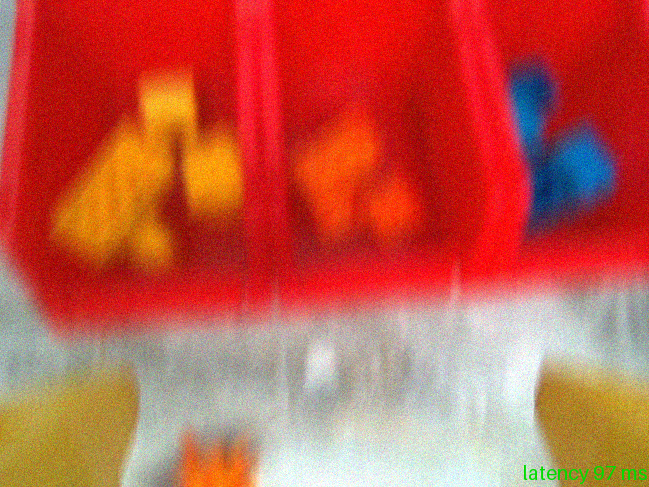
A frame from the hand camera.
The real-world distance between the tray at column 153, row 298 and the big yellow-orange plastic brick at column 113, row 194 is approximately 5.9 cm.
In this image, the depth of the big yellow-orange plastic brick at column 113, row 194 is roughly 20.8 cm.
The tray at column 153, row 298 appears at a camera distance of 20.8 cm.
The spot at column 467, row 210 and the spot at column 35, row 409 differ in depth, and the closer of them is the spot at column 35, row 409.
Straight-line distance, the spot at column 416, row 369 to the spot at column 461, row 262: 7.7 cm.
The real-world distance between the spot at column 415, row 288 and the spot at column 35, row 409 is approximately 18.7 cm.
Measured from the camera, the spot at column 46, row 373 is 23.5 cm away.
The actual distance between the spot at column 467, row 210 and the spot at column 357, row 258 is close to 7.6 cm.
